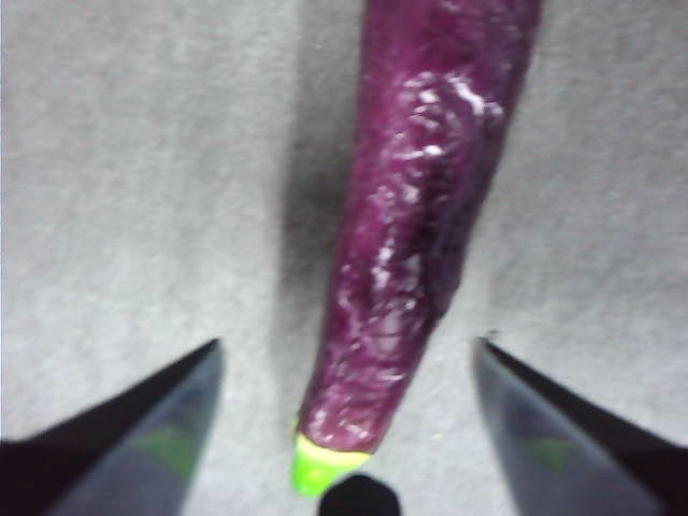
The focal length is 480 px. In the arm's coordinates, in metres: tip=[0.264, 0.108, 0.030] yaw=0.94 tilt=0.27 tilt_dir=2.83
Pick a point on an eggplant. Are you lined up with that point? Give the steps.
Eggplant: at (445, 63)
Where the gripper would land: (352, 350)
Error right in the picture ~ 0.021 m
Error up in the picture ~ 0.073 m
Picture right, in the arm's axes = (cos(yaw), sin(yaw)) = (cos(0.94), sin(0.94)) = (0.590, 0.808)
Picture up, in the arm's axes = (-sin(yaw), cos(yaw)) = (-0.808, 0.590)
Move = error right * picture right + error up * picture up = 0.021 * (0.590, 0.808) + 0.073 * (-0.808, 0.590) = (-0.047, 0.060) m
New position = tip + move = (0.264, 0.108) + (-0.047, 0.060) = (0.217, 0.168) m
Length of the move = sqrt((-0.047)**2 + 0.060**2) = 0.076 m
Lined up (within 0.02 m)? 0.076 >= 0.02, so no
